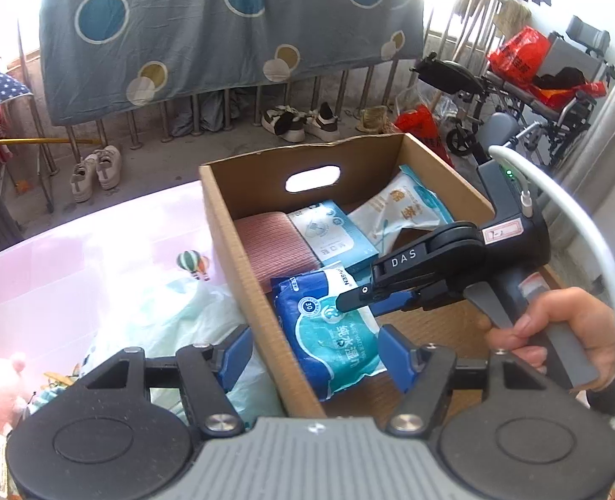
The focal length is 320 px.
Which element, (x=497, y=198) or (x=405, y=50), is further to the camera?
(x=405, y=50)

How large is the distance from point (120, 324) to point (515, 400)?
240 mm

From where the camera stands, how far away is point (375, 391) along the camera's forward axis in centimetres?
28.5

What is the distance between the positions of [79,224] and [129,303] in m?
0.28

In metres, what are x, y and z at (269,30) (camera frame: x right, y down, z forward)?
(-0.160, -0.891, 1.051)

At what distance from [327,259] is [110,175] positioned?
3.518 feet

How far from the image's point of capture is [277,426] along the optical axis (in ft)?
0.19

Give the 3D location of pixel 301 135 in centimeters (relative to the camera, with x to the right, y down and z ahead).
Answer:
(-3.0, -50.5, 133.8)

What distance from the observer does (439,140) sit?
1.35 m

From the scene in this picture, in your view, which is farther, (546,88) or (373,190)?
(546,88)

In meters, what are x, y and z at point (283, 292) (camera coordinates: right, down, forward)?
(-0.023, 0.040, 0.301)

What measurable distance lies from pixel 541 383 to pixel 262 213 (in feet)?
1.21

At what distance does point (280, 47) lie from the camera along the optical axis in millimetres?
1127

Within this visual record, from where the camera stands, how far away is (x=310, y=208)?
0.42 metres

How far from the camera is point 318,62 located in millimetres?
1243

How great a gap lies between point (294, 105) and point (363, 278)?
4.251ft

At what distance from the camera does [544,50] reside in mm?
882

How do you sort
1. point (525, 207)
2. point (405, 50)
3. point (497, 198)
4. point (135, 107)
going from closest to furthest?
point (525, 207)
point (497, 198)
point (135, 107)
point (405, 50)

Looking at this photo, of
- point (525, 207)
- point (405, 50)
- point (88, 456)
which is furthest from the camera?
point (405, 50)

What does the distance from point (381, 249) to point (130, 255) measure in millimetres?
323

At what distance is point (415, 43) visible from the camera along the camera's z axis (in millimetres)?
1306

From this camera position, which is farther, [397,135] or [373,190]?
[373,190]

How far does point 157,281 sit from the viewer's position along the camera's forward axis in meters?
0.23
